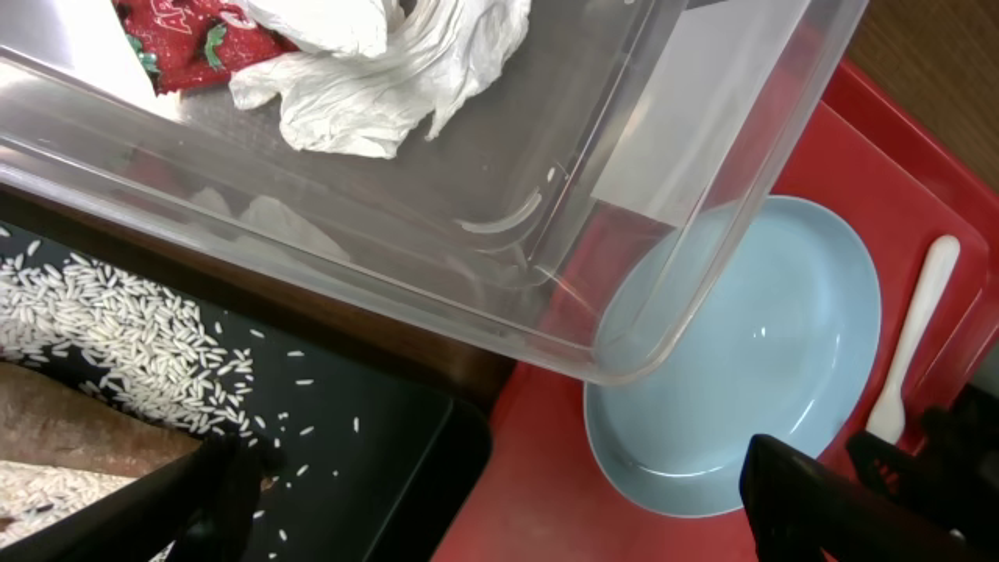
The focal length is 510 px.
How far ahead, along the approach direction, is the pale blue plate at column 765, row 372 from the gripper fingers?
17.5cm

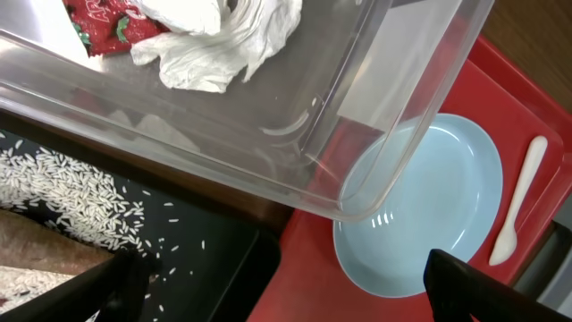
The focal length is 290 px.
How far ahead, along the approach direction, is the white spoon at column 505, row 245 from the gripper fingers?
18.8cm

